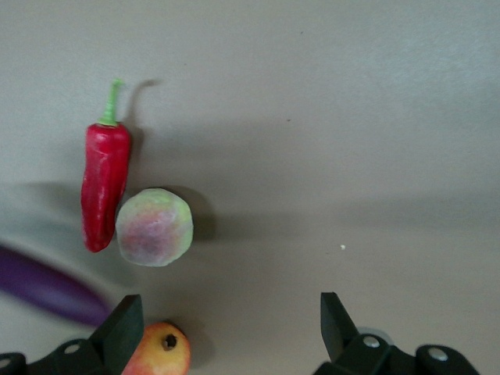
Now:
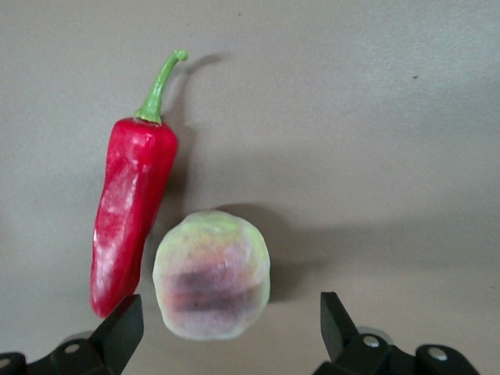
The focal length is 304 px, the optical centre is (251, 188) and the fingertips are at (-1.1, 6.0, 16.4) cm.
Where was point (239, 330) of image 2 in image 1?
[164, 261]
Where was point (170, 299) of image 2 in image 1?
[124, 239]
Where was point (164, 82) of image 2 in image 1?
[114, 99]
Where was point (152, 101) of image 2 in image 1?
[107, 112]
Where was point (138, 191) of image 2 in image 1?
[106, 172]
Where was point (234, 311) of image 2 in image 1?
[161, 249]
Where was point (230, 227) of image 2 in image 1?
[165, 200]
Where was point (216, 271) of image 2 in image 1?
[151, 225]
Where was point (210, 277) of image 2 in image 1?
[148, 228]
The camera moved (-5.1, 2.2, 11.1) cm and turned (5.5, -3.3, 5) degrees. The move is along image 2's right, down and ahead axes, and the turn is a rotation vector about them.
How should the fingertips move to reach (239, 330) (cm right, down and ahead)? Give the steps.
Match in image 1: (164, 261)
Lens distortion: small
Without the rotation = (164, 261) rotated by (-5.5, 3.3, -5) degrees = (188, 298)
Disparity in x = 188 − 239 = -51 px
Pixels from centre = 188 − 251 = -63 px
Depth = (focal length × move right − pixels from centre × move ahead) ÷ disparity = (304 × (-5.1) − (-63) × 11.1) ÷ (-51) = (-1550.4 − (-699.3)) ÷ (-51) = -851.1 ÷ (-51) = 16.7 cm
Right of the camera = (x − centre x) × depth ÷ focal length = (239 − 251) × 16.7 ÷ 304 = -0.7 cm
Down from the camera = (y − centre y) × depth ÷ focal length = (330 − 188) × 16.7 ÷ 304 = 7.8 cm
From the fingertips = (right, down, depth) − fingertips = (-0.7, 7.8, 16.7) − (-1.1, 6.0, 16.4) = (0.4, 1.8, 0.3) cm
Between the fingers? no
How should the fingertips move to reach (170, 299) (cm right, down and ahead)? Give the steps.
Match in image 1: (124, 239)
Lens distortion: small, but there's too little parallax to triangulate reliably
Estimated depth ≈ 16.2 cm
Right of the camera = (x − centre x) × depth ÷ focal length = (170 − 251) × 16.2 ÷ 304 = -4.3 cm
Down from the camera = (y − centre y) × depth ÷ focal length = (299 − 188) × 16.2 ÷ 304 = 5.9 cm
From the fingertips = (right, down, depth) − fingertips = (-4.3, 5.9, 16.2) − (-1.1, 6.0, 16.4) = (-3.2, -0.1, -0.2) cm
Between the fingers? maybe
